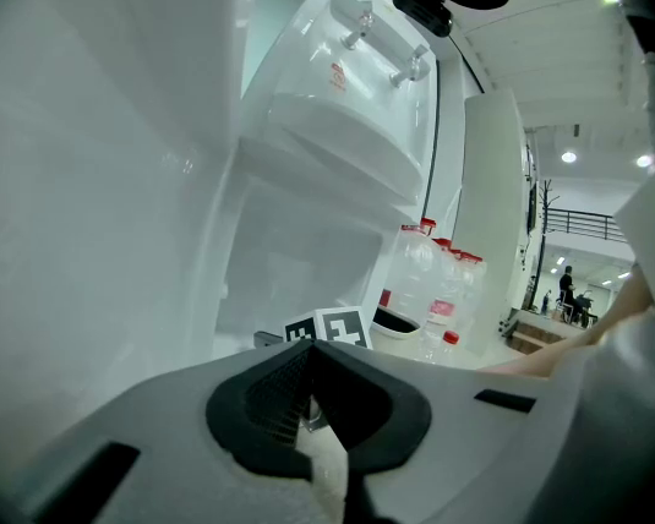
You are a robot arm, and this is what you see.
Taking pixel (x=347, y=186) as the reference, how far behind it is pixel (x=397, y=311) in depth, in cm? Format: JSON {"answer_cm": 35.6}
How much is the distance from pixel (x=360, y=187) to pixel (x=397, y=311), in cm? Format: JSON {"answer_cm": 47.0}
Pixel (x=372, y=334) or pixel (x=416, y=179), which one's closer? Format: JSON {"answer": "pixel (x=416, y=179)"}
